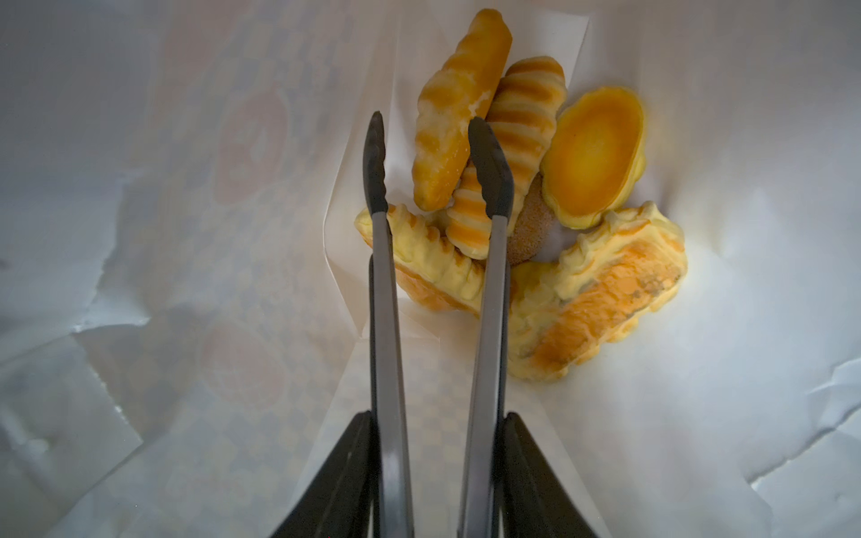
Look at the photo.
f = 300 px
Left or right: which way does the round tart travel to reach the ribbed loaf @ (458, 106) in this shot? Answer in JSON.
=> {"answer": "left"}
The croissant remains still. In the picture, must the round tart travel down or up to get to it? Answer in JSON.
=> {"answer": "down"}
Determine whether the striped loaf @ (521, 121) is down or up from the flaky pastry in the image. Answer in JSON.
=> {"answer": "up"}
